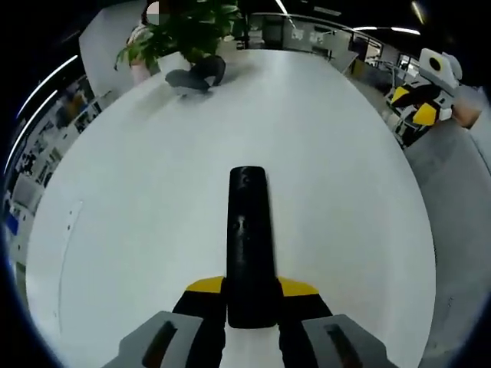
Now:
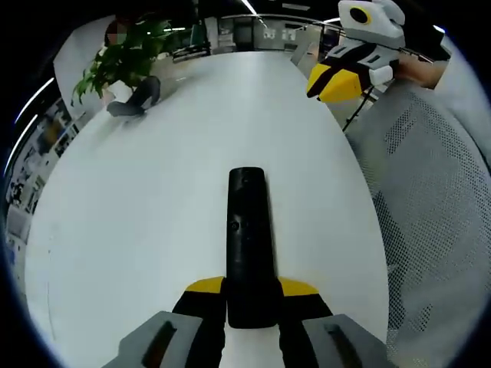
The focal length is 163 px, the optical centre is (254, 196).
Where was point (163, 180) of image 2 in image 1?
[270, 161]
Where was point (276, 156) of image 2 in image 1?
[367, 159]
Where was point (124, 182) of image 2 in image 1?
[209, 156]
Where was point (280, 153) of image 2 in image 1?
[368, 158]
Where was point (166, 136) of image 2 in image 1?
[253, 117]
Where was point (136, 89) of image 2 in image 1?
[195, 66]
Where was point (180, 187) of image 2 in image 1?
[295, 171]
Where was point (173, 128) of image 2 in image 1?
[257, 111]
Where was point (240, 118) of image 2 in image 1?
[326, 118]
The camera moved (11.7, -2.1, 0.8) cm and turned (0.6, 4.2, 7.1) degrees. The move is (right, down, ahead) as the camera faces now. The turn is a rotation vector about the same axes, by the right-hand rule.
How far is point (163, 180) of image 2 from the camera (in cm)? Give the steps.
Same point in image 1: (270, 161)
Lens distortion: too large to triangulate
Estimated depth ≈ 18.3 cm
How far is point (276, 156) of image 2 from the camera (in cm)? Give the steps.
Same point in image 1: (367, 159)
Lens distortion: too large to triangulate
Estimated depth ≈ 19.8 cm
